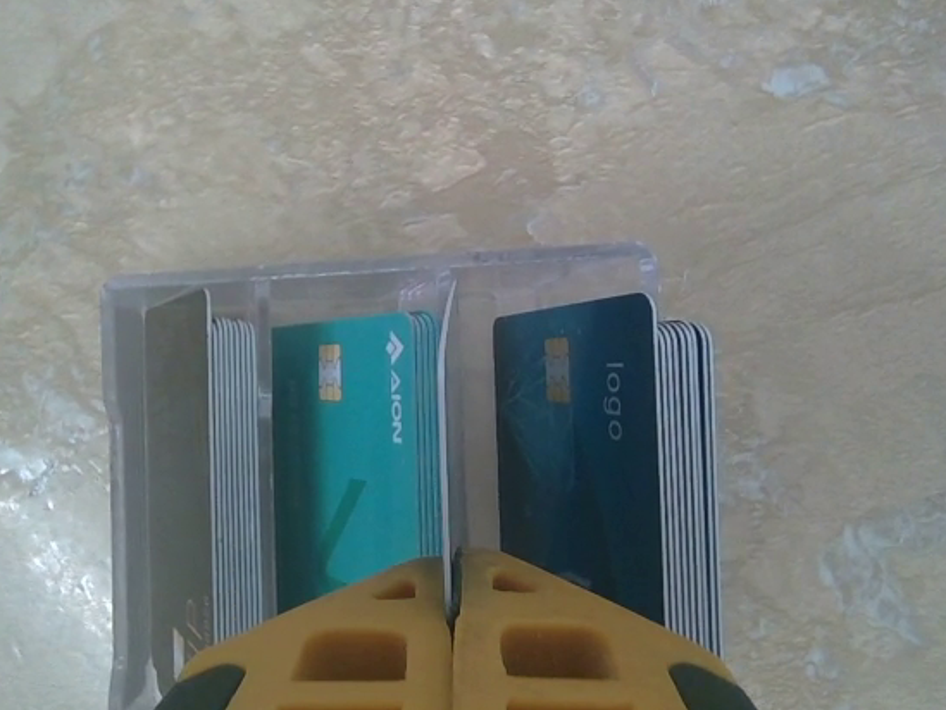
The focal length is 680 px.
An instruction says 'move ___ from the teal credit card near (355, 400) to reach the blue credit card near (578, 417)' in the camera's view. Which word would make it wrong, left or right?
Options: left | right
left

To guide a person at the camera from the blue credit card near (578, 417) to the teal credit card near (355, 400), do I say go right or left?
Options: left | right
left

